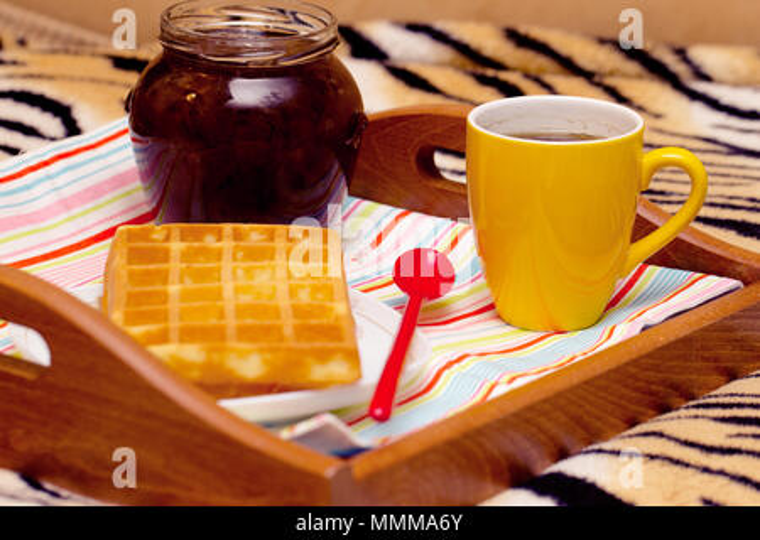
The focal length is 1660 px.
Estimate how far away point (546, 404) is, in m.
0.678
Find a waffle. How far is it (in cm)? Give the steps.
Pixel: (235, 302)
Edges: (107, 269), (353, 336)
Span in pixels = √((353 - 107)² + (336 - 269)²) = 255 px
Real span ≈ 11.0 cm
Depth = focal length · real span / span in pixels = 1660 · 11.0 / 255 = 71.6 cm
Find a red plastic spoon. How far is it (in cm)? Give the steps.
Pixel: (418, 287)
Edges: (375, 419), (431, 250)
Span in pixels = √((431 - 375)² + (419 - 250)²) = 178 px
Real span ≈ 8.5 cm
Depth = focal length · real span / span in pixels = 1660 · 8.5 / 178 = 79.3 cm
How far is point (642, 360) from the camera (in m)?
0.713
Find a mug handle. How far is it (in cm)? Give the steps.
Pixel: (684, 210)
Edges: (627, 274), (688, 151)
Span in pixels = √((688 - 627)² + (274 - 151)²) = 137 px
Real span ≈ 6.4 cm
Depth = focal length · real span / span in pixels = 1660 · 6.4 / 137 = 77.5 cm
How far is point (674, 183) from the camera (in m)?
1.053
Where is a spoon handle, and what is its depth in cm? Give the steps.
Pixel: (396, 363)
Edges: (375, 419), (418, 296)
Span in pixels = √((418 - 375)² + (419 - 296)²) = 130 px
Real span ≈ 5.4 cm
Depth = focal length · real span / span in pixels = 1660 · 5.4 / 130 = 69.0 cm
